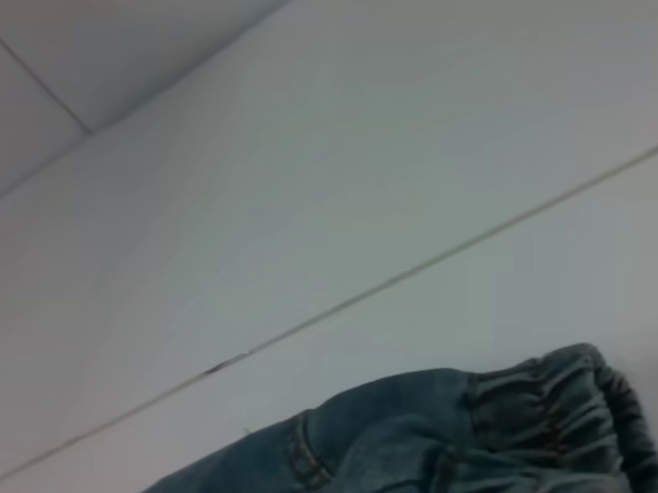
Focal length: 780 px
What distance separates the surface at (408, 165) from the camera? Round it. ~46 cm
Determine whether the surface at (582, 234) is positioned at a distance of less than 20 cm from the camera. no
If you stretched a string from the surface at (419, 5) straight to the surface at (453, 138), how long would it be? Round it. ~22 cm
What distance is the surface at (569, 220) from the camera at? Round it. ~34 cm
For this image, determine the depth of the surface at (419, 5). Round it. ~62 cm
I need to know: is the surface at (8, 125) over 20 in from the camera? yes
